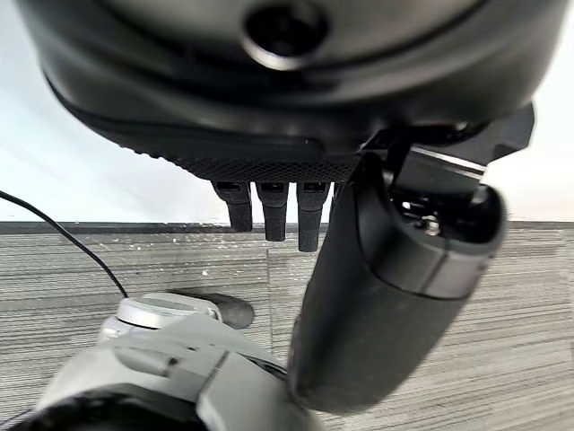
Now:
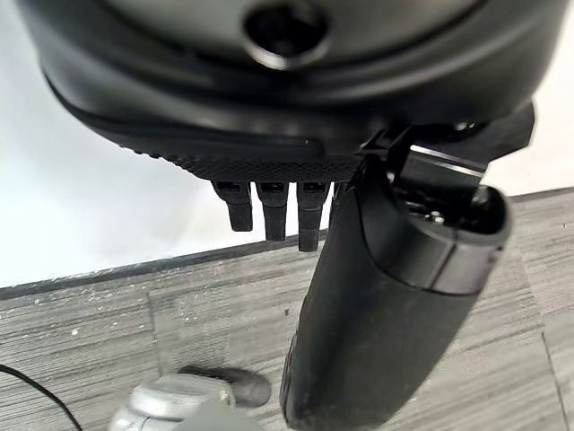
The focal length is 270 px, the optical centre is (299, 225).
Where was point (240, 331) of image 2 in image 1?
hidden
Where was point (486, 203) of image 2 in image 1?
on the gripper
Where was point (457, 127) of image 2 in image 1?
on the gripper
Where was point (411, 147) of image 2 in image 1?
on the gripper
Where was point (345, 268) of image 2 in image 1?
on the gripper
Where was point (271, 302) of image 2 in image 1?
hidden
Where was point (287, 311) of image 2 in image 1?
hidden
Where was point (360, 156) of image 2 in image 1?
on the gripper
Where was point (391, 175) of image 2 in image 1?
on the gripper
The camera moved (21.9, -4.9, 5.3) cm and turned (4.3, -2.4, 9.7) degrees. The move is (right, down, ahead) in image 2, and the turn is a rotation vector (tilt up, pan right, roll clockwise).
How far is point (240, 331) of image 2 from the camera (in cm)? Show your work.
In image 1: hidden, so can't triangulate
Depth by eye ≈ 55.0 cm
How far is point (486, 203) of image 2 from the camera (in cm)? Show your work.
In image 1: it moves with the camera, so can't triangulate
Depth by eye ≈ 6.0 cm
